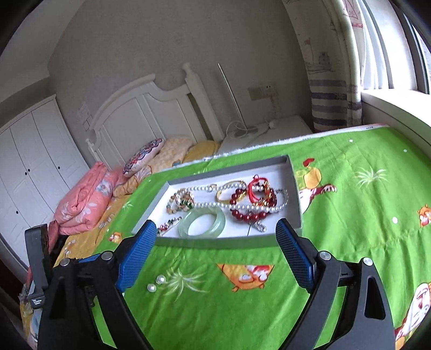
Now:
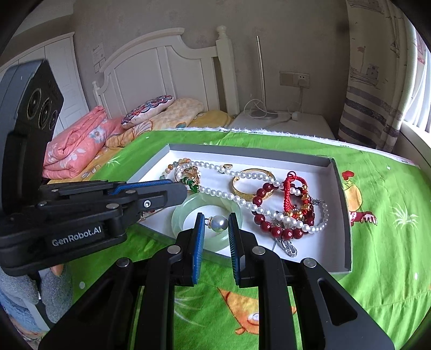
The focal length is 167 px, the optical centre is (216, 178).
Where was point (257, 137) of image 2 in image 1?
[232, 157]
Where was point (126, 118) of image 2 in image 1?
[126, 167]
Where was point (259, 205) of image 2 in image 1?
[234, 204]
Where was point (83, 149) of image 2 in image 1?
[94, 203]
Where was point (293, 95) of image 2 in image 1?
[266, 106]
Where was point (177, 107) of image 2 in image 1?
[169, 148]
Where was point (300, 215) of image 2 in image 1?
[264, 203]
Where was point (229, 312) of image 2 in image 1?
[226, 278]
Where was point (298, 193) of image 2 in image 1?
[261, 189]
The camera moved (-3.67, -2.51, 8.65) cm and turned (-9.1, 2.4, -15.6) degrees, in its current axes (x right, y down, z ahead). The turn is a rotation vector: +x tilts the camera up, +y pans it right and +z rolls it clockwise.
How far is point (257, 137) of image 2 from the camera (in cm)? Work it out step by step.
Same point in image 1: (232, 157)
Lens distortion: small
Without the rotation = (232, 157) rotated by (9.1, -2.4, 15.6) degrees = (234, 134)
Shift in x = 234 - 257 = -23 px
Pixels from centre = 234 - 216 = 18 px
Depth = (focal length * move right - pixels from centre * move ahead) / shift = (167 * (-3.67) - 18 * 8.65) / (-23) = (-612.89 - 155.7) / (-23) = -768.59 / (-23) = 33.4 cm
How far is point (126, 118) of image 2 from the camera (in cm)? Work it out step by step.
Same point in image 1: (126, 167)
Lens distortion: too large to triangulate
Depth by eye ~ 86.6 cm
